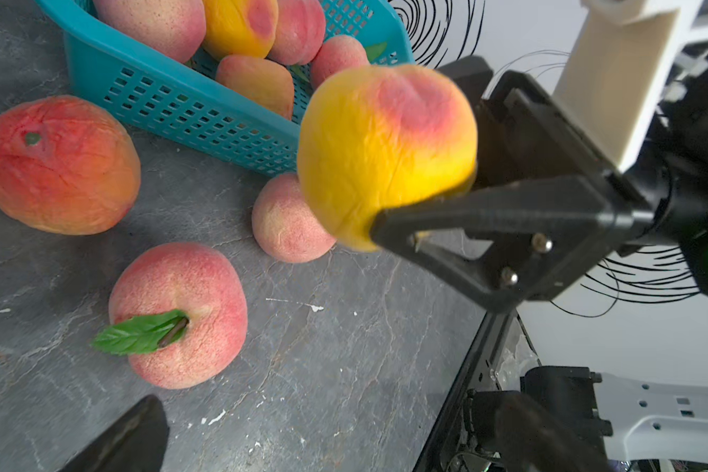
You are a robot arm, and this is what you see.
### Split the photo with one vertical cut so the orange-red peach at (57,154) and the pink peach at (184,278) land in different parts: is the pink peach at (184,278) in the left or right part?
Right

### If the two objects switched spots, which would shift right in the camera's view, the pink peach at (184,278) or the orange-red peach at (57,154)?
The orange-red peach

### If the camera panned left, would the basket at (166,99)'s distance from the centre of the view grow?
No

